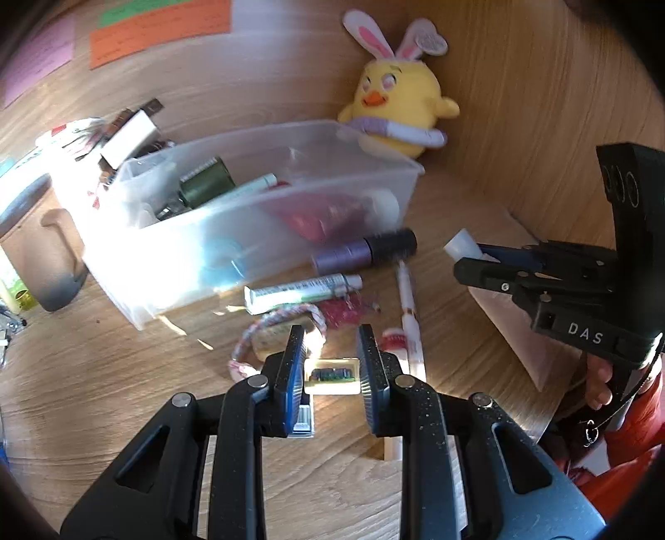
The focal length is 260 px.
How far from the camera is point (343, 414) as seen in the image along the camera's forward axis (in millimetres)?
130

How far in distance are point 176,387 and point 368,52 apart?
1.729 ft

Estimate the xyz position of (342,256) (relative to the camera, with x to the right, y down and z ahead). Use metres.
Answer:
(0.007, -0.009, 0.192)

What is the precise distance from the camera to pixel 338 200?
0.579ft

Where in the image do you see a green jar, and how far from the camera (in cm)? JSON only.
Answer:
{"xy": [206, 183], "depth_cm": 22.1}

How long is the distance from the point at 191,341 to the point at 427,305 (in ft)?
0.581

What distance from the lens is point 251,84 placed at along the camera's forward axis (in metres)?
0.294

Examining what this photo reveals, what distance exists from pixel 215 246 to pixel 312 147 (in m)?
0.208

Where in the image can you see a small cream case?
[333, 376]

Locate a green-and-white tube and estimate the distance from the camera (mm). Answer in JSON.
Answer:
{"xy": [299, 291], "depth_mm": 174}

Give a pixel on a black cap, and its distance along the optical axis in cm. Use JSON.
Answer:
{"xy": [393, 246], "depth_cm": 20.1}

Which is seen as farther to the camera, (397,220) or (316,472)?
(397,220)

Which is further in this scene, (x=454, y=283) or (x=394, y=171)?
(x=454, y=283)

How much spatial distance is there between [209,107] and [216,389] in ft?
1.188

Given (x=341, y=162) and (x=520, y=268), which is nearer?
(x=520, y=268)

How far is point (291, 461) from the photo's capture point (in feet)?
0.352

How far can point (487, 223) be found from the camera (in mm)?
286

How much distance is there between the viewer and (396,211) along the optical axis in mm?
223

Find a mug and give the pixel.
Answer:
[46,258]

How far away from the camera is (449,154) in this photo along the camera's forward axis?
1.233ft

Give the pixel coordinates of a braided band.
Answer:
[266, 332]

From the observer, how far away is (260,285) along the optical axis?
19.0 cm

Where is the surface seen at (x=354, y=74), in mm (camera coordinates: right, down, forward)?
(37, -345, 355)
